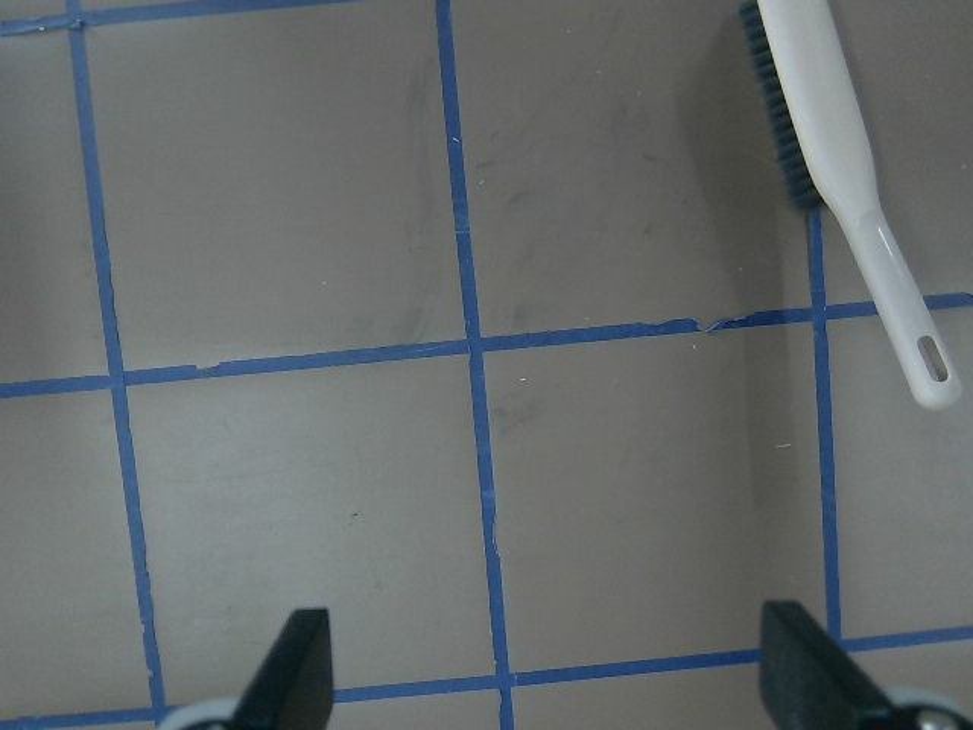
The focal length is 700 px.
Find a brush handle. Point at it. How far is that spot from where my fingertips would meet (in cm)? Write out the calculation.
Where the fingertips would meet: pixel (543, 624), depth ≈ 16.0 cm
Brush handle: pixel (923, 358), depth ≈ 40.7 cm
Ahead = object depth - fingertip depth = 40.7 - 16.0 = 24.7 cm
Right of the fingertips ≈ 23.8 cm
Down from the fingertips ≈ -6.1 cm
Straight-line distance = √(ahead² + right² + down²) = √(24.7² + 23.8² + (-6.1)²) = 34.8 cm
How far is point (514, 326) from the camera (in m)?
0.484
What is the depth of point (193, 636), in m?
0.497
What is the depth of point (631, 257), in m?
0.482
